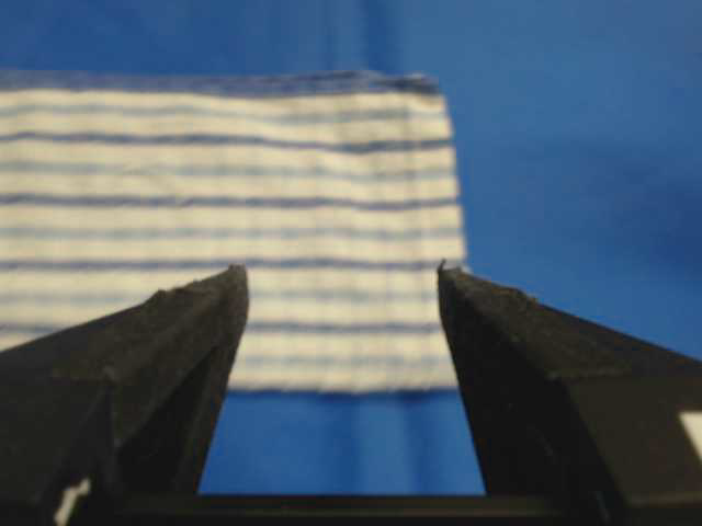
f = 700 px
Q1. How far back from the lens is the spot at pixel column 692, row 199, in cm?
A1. 29.1 centimetres.

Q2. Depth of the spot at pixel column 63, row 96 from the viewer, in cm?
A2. I'd say 27.8 centimetres.

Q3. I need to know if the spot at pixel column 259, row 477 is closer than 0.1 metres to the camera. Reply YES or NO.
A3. NO

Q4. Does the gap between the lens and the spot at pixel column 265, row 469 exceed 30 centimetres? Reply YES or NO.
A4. NO

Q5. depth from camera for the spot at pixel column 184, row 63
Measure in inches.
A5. It's about 11.5 inches away.

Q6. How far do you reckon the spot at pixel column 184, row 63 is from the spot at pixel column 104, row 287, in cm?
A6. Around 10.3 centimetres, point to point.

